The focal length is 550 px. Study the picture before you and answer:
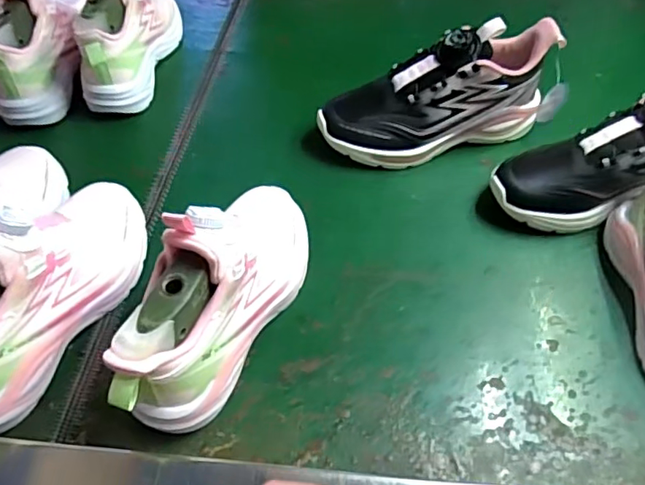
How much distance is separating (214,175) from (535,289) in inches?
12.79

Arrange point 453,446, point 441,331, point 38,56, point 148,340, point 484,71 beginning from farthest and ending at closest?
point 38,56 > point 484,71 > point 441,331 > point 453,446 > point 148,340

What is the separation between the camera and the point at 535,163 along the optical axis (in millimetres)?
510

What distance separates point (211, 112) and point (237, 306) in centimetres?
30.3

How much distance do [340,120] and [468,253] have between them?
7.12 inches

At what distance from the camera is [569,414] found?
1.374 ft

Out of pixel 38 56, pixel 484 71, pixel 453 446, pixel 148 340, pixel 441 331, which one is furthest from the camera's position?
pixel 38 56

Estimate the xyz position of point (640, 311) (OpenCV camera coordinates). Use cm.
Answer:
(26.2, 5.7, 45.6)

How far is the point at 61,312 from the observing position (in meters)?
0.42

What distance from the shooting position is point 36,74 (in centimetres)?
57.6

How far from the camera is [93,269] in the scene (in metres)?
0.45

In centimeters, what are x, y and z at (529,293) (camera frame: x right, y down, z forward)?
(18.2, 4.5, 48.7)

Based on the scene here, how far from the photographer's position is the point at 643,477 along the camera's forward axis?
392 mm

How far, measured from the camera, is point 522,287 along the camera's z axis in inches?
19.32

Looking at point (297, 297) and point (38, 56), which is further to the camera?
point (38, 56)

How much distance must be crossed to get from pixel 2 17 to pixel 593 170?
0.59m

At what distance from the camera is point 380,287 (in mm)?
491

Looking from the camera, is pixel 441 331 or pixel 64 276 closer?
pixel 64 276

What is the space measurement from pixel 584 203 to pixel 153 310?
0.39 metres

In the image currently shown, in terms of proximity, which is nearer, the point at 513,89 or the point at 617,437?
the point at 617,437

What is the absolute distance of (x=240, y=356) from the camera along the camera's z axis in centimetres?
41.6

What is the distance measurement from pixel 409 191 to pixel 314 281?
147mm

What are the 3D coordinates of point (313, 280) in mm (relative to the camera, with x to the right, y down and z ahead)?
(-8, 34, 493)
